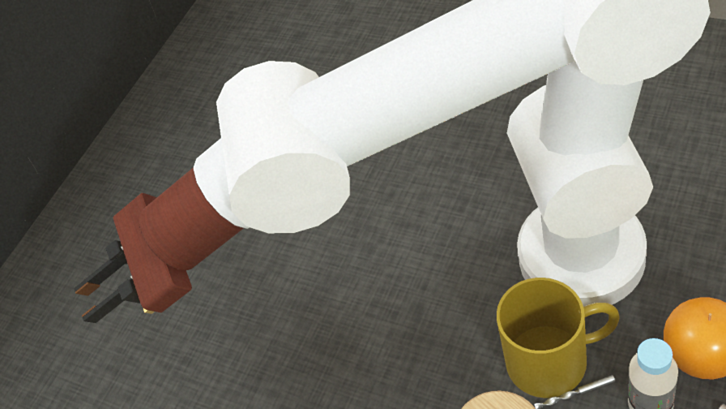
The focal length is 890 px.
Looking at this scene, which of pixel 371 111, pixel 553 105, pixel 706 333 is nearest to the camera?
pixel 371 111

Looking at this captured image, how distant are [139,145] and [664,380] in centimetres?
78.7

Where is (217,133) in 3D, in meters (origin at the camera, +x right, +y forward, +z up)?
(-0.204, 1.251, 0.099)

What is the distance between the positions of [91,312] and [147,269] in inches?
3.32

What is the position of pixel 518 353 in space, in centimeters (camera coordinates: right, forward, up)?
(14.9, 85.7, -14.3)

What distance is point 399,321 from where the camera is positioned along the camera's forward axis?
3.305 ft

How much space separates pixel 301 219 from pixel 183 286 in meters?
0.13

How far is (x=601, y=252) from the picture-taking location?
0.93m

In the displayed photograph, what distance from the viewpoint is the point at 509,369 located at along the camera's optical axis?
91.9 centimetres

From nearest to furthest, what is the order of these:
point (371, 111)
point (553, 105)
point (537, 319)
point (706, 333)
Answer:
point (371, 111) → point (553, 105) → point (706, 333) → point (537, 319)

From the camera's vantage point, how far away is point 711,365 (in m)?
0.85

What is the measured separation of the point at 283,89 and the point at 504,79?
192 millimetres

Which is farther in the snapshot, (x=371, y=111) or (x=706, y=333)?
(x=706, y=333)

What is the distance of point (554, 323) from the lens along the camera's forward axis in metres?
0.95

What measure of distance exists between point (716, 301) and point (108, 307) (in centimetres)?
59.2

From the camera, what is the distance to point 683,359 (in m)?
0.86

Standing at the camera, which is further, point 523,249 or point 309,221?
point 523,249

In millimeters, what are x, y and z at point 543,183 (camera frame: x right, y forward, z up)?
(166, 823, 19)

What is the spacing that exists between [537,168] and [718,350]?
0.793 feet

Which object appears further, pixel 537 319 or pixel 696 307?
pixel 537 319

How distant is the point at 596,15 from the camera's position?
65.1 centimetres

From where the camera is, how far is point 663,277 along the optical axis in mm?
969

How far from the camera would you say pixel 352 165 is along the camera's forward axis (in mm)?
1160
